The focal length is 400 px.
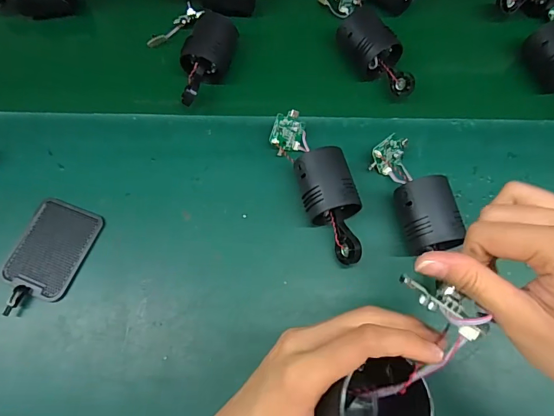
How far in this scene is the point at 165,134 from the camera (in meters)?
0.48

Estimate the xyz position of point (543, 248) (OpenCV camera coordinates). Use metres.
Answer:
(0.118, 0.018, 0.172)

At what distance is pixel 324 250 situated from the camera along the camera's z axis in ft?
1.38

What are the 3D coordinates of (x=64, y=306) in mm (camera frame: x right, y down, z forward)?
(-218, 101, 418)

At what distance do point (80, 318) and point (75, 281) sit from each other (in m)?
0.04

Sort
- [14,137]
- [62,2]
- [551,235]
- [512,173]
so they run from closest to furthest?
[551,235] < [512,173] < [14,137] < [62,2]

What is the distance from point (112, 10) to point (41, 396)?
35.09 inches

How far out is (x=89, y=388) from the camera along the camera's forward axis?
15.30 inches

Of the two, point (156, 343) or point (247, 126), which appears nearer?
point (156, 343)

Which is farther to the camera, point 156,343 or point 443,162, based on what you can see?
point 443,162

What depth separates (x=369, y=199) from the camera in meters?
0.43

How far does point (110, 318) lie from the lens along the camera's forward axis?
41.0 cm

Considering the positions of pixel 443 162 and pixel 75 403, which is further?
pixel 443 162

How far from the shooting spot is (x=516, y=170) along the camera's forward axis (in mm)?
433

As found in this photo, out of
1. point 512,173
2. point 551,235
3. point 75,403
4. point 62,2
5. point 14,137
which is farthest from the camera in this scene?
point 62,2

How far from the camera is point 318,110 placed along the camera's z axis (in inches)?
30.07

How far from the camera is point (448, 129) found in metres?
0.46

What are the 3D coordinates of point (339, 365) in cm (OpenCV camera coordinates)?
(3.0, 7.5, 19.1)

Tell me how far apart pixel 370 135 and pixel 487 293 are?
0.30 metres

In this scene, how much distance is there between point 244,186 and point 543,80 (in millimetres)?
385

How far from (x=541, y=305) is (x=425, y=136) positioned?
31.1 centimetres

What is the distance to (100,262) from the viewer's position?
429 millimetres

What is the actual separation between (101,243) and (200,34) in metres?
0.27
